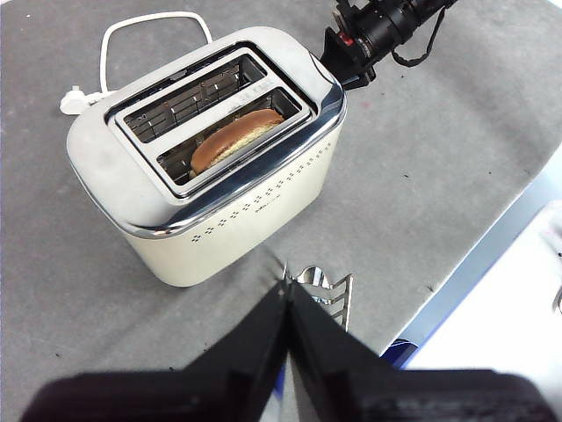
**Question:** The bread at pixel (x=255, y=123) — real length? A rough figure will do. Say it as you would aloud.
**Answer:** Nine centimetres

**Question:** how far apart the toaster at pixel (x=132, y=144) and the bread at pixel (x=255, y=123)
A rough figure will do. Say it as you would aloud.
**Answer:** Eleven centimetres

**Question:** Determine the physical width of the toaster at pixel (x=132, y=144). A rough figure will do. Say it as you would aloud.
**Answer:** Twenty-five centimetres

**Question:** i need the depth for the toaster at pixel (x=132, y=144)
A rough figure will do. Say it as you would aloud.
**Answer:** Thirty-four centimetres

